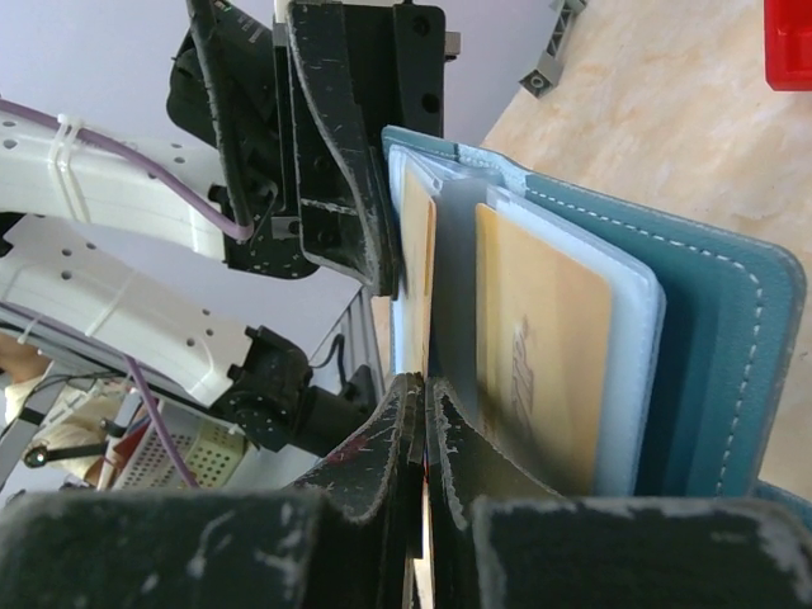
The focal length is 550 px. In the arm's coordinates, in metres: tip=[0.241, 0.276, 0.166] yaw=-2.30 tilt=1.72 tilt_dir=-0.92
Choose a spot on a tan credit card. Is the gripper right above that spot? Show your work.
Tan credit card: pixel (418, 259)
Spot straight below the gripper: (745, 570)
Offset right in the image ≈ 0.018 m (measured parallel to the ground, though from here the point appears left of the landing spot)
Offset up in the image ≈ 0.024 m
Image right, in the arm's axes = (cos(yaw), sin(yaw)) = (cos(-2.30), sin(-2.30)) = (-0.666, -0.746)
Image up, in the arm's axes = (-sin(yaw), cos(yaw)) = (0.746, -0.666)
Move = offset right × image right + offset up × image up = 0.018 × (-0.666, -0.746) + 0.024 × (0.746, -0.666) = (0.006, -0.029) m
New position = tip + move = (0.241, 0.276) + (0.006, -0.029) = (0.247, 0.247) m
Distance to move = √(0.006² + (-0.029)²) = 0.030 m
Lined up (within 0.02 m)? 0.030 ≥ 0.02, so no
